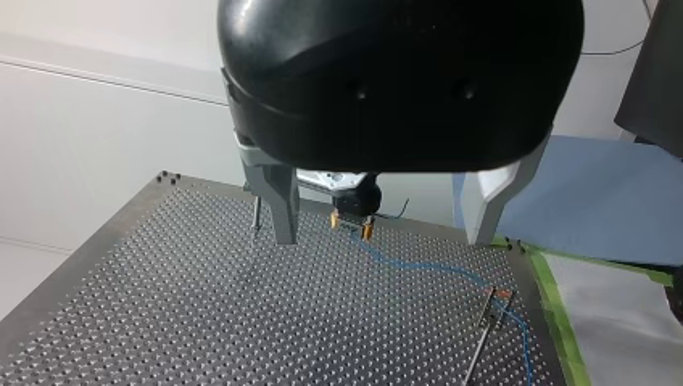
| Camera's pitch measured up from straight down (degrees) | 62 |
